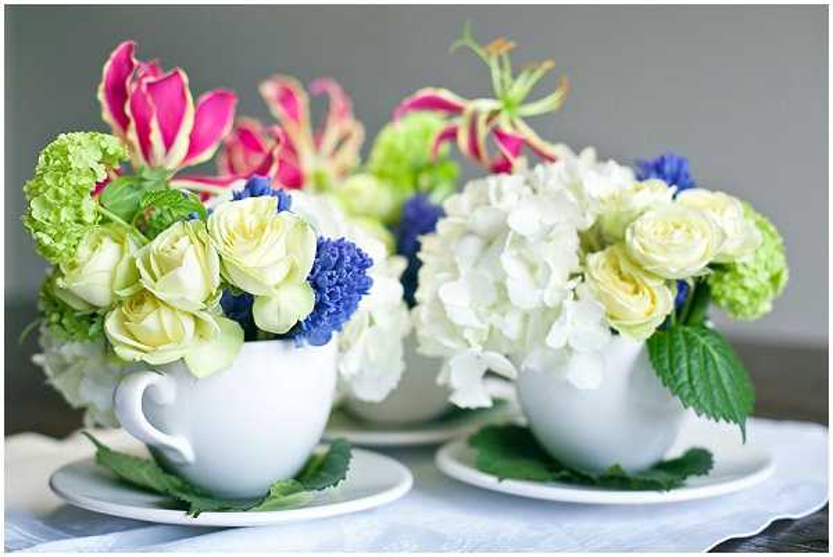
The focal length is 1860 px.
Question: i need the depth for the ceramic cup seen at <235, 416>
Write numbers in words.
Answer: thirty-one inches

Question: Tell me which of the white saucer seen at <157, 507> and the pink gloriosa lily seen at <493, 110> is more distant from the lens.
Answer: the pink gloriosa lily

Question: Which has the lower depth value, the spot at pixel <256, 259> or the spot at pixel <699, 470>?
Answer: the spot at pixel <256, 259>

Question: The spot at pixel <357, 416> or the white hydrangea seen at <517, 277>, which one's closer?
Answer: the white hydrangea seen at <517, 277>

